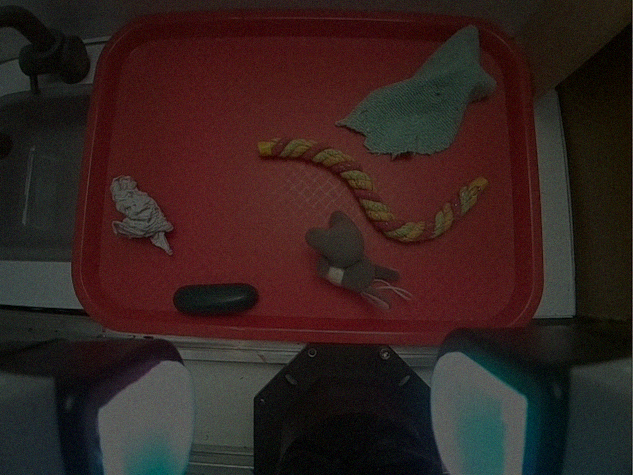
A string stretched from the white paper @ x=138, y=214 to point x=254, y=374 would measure one hundred seventy-one millimetres.
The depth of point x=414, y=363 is two hundred eighty-four millimetres.
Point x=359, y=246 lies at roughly two hundred fifty-eight millimetres from the camera.
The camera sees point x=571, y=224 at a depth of two hundred ninety-six millimetres.
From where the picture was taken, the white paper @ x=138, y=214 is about two hundred seventy millimetres away.
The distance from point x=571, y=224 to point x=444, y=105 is one hundred sixty-eight millimetres.
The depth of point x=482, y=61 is three hundred seven millimetres.
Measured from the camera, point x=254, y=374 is two hundred eighty-nine millimetres away.
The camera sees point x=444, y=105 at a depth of two hundred ninety-three millimetres.
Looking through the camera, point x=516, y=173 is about two hundred ninety-four millimetres away.
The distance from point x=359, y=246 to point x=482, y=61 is two hundred thirty-two millimetres.
